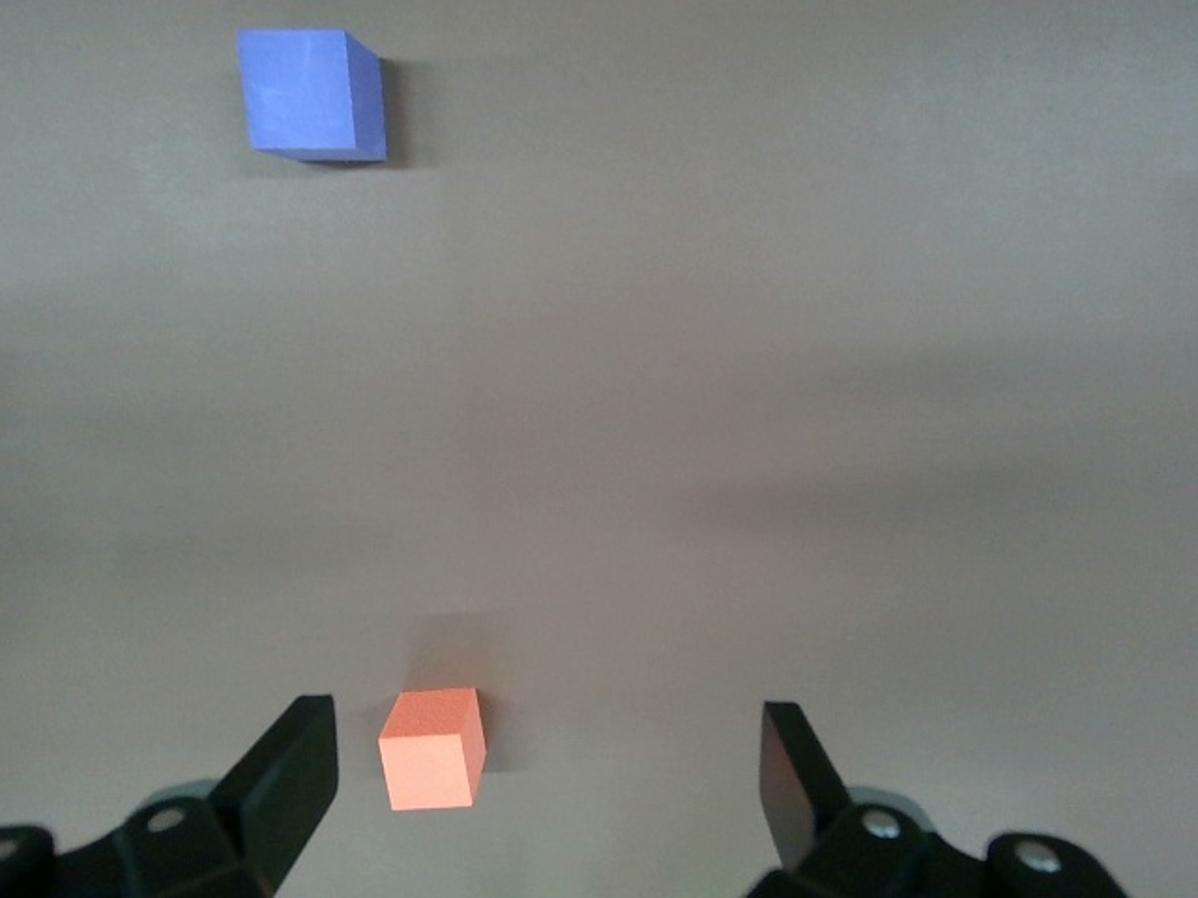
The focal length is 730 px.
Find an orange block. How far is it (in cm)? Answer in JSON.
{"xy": [433, 751], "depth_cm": 52.0}
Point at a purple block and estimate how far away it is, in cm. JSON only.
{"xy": [313, 90], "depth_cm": 39.7}
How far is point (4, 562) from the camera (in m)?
0.54
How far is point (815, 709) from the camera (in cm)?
57.8
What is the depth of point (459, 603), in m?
0.55
